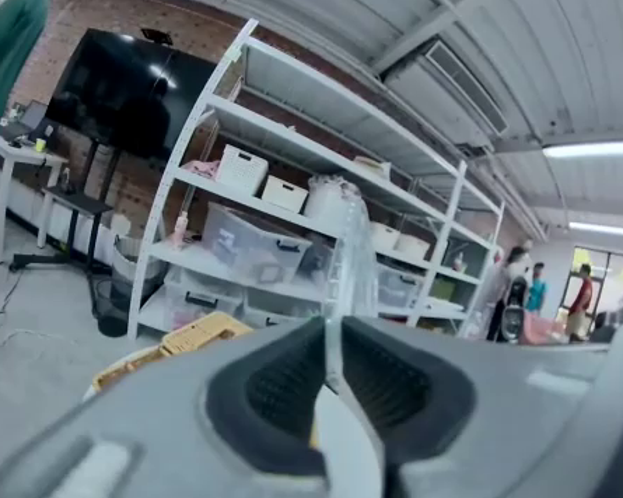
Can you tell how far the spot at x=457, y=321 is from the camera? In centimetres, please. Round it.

217 cm.

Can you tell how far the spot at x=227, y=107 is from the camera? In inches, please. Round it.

35 in.

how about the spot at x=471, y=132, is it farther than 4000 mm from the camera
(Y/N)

N.

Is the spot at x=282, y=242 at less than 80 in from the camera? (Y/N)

Y.

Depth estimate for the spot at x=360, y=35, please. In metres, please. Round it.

1.34 m.

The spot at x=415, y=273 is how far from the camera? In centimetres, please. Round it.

186 cm.

